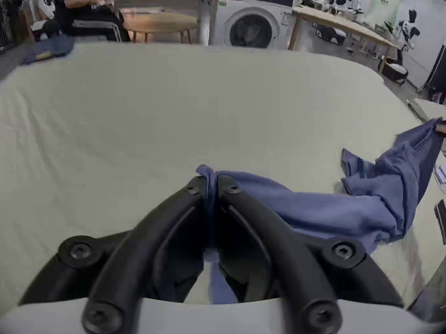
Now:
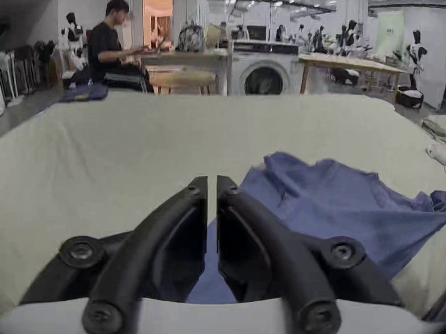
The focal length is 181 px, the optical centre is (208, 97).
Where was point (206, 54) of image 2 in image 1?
out of view
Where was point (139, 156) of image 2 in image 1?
[108, 133]
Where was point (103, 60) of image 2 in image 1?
[70, 6]
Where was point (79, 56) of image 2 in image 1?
[49, 4]
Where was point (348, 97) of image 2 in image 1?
[341, 62]
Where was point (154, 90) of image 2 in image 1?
[129, 36]
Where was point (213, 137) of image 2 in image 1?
[198, 103]
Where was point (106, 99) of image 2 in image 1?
[72, 55]
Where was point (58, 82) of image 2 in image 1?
[29, 35]
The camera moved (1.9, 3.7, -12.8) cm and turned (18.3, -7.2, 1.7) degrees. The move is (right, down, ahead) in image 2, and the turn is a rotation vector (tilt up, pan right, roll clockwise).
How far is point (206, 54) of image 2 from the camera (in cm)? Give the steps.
Same point in image 1: out of view, so can't triangulate
Depth ~ 155.0 cm
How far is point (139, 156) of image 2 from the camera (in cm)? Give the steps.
Same point in image 1: (108, 133)
Lens distortion: too large to triangulate
Depth ~ 47.7 cm
